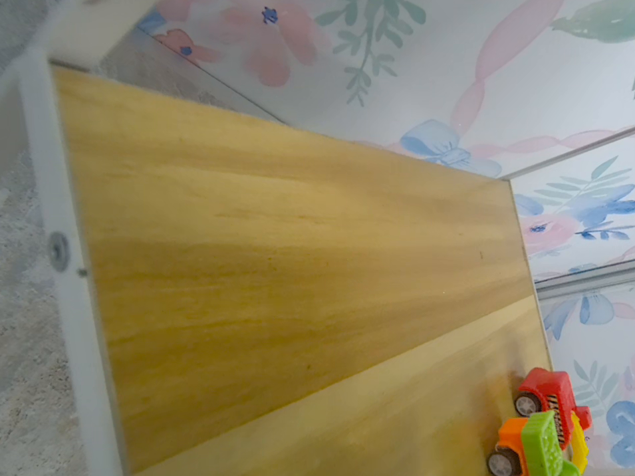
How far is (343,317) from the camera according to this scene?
14.4 cm

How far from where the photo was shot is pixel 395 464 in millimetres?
145

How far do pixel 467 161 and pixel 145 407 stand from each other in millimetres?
456

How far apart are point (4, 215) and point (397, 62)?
277 mm

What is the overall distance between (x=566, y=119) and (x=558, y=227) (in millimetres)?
253

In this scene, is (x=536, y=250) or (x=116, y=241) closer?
(x=116, y=241)

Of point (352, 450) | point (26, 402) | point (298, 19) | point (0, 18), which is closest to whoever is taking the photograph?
point (352, 450)

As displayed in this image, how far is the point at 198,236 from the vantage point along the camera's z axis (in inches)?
4.50

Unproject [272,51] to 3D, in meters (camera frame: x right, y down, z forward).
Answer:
(-0.031, -0.130, 0.360)

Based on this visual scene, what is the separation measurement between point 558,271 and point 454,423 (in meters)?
0.734

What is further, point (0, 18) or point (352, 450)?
point (0, 18)

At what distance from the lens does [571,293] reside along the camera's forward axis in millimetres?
817

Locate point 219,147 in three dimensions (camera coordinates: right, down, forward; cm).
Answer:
(-2.5, -2.2, 12.6)

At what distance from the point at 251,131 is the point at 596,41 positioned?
1.106 ft

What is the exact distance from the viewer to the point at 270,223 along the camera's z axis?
13.2 centimetres

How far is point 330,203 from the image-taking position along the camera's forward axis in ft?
0.505

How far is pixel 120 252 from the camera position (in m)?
0.100

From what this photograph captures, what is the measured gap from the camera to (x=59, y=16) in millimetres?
93

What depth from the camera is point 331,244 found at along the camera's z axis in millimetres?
149

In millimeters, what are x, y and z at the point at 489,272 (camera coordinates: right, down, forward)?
(100, 19, 246)

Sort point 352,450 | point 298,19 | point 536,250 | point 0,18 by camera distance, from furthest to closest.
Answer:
point 536,250, point 298,19, point 0,18, point 352,450

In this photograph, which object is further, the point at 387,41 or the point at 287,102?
the point at 287,102

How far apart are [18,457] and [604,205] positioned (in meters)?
0.655
